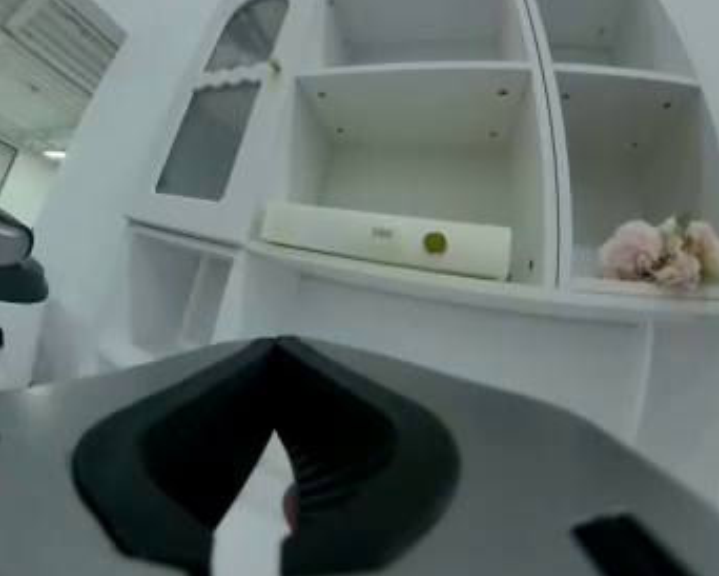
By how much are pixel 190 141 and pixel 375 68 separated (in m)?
0.361

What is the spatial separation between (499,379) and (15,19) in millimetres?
3188

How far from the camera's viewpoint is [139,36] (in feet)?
3.338

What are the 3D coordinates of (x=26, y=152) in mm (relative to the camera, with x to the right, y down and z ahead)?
(-5596, -1917, 3137)

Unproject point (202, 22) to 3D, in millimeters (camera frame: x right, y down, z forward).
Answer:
(-603, -1074, 880)

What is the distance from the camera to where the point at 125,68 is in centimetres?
98.9

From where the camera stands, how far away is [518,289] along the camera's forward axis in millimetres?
368

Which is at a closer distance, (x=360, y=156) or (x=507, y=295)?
(x=507, y=295)

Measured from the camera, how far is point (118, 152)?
2.916ft

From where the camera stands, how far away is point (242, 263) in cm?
44.7

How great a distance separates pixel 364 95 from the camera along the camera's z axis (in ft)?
1.613

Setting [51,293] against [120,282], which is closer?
[120,282]

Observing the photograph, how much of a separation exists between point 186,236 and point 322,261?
24.5 cm

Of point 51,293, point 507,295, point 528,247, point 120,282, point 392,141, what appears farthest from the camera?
point 51,293

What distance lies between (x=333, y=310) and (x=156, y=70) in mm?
1224

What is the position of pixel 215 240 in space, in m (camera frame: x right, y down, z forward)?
(-0.216, -0.064, 0.447)

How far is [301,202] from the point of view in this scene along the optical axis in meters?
0.582

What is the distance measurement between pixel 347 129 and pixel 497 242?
40.8 centimetres

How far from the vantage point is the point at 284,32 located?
46.2cm

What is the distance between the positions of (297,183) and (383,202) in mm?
184

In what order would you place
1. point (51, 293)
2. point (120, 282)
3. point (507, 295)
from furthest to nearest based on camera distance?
point (51, 293) → point (120, 282) → point (507, 295)

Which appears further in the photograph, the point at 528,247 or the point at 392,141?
the point at 392,141

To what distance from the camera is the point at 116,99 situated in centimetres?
95.6
